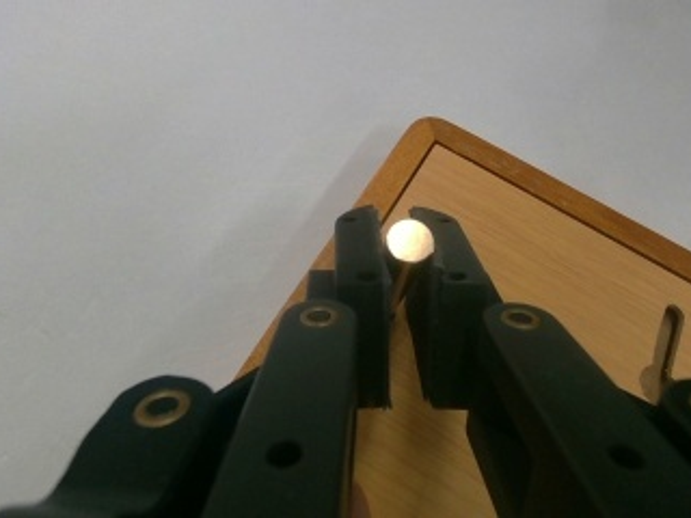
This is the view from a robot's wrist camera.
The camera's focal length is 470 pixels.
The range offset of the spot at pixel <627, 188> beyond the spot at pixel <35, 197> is 1.3 in.
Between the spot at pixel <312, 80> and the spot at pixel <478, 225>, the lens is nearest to the spot at pixel <478, 225>.
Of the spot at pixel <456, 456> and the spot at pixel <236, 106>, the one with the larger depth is the spot at pixel <236, 106>.
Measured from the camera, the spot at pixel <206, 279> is 5.2 in away.
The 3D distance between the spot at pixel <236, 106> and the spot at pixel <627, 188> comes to 5.5 in.
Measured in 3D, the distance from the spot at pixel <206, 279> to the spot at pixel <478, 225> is 3.0 in.
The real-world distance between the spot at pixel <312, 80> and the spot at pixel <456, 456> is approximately 5.1 in.
